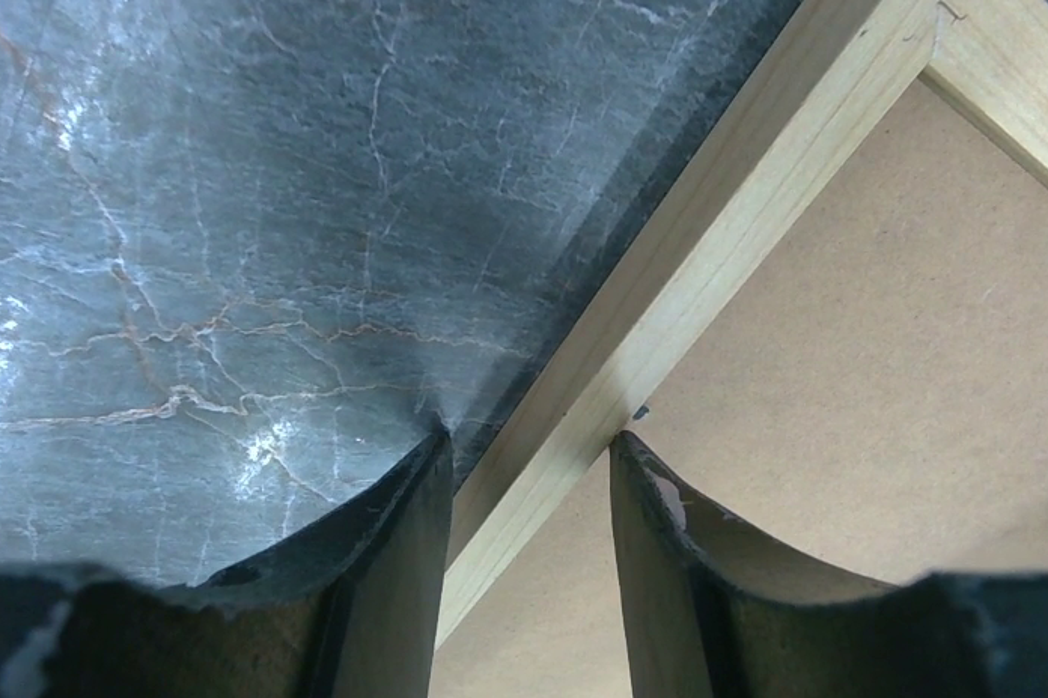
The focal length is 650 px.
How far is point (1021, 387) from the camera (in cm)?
18.5
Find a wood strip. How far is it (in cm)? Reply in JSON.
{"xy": [851, 51], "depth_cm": 9.4}
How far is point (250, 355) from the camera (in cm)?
12.1
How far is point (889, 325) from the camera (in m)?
0.151
